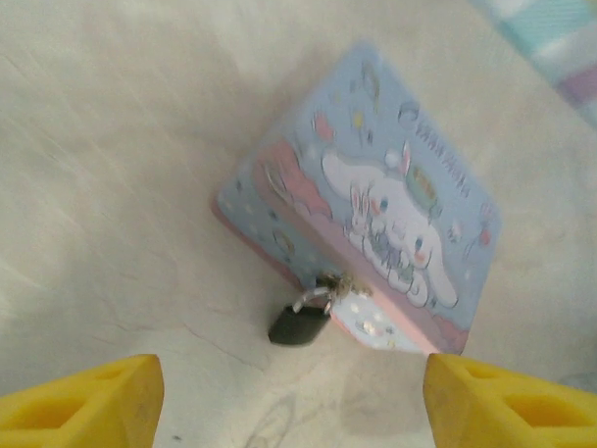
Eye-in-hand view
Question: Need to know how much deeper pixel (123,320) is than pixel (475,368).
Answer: 12.1 cm

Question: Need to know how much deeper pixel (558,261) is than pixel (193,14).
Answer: 24.7 cm

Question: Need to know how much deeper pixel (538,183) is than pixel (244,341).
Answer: 28.2 cm

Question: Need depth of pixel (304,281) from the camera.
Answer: 25.4 cm

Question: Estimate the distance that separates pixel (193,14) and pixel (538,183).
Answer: 48.1 cm

